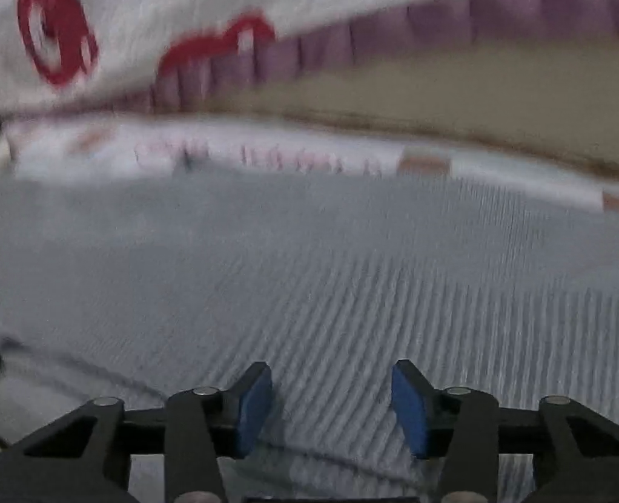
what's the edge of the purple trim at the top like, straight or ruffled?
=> it's ruffled, with little pleats along it.
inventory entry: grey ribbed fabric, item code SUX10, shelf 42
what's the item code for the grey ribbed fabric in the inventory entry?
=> the item code is SUX10.
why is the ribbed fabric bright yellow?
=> it's not yellow, it's grey.
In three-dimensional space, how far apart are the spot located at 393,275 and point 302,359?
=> Just about 2.1 inches.
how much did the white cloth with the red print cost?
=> i can't tell its price from a photo.
